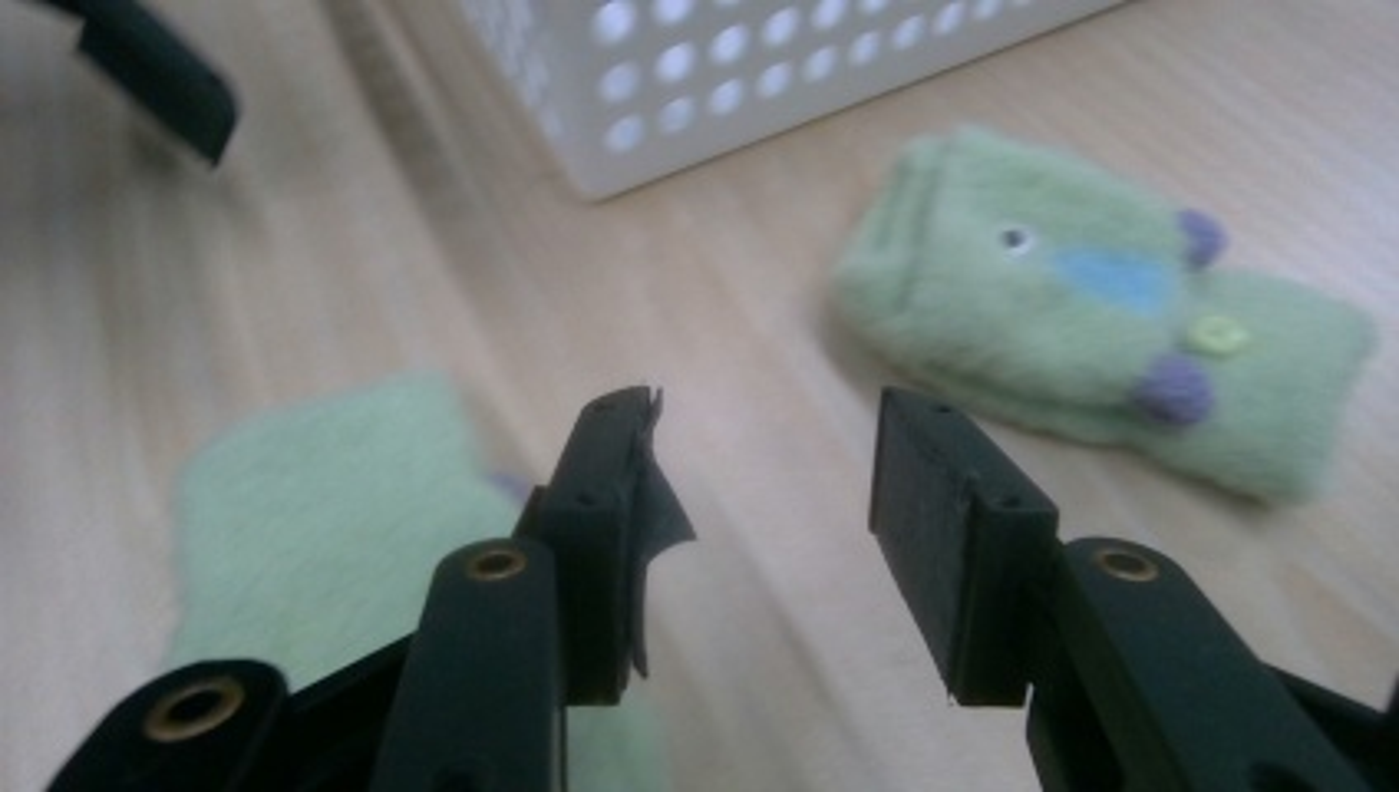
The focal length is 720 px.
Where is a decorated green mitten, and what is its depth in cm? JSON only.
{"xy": [1027, 288], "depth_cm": 15.5}
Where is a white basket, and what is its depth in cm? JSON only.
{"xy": [658, 80], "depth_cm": 17.5}
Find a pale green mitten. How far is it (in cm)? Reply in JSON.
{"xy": [338, 493], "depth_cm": 15.8}
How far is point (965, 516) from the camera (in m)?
0.07
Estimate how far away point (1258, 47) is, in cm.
23.5
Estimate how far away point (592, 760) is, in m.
0.13
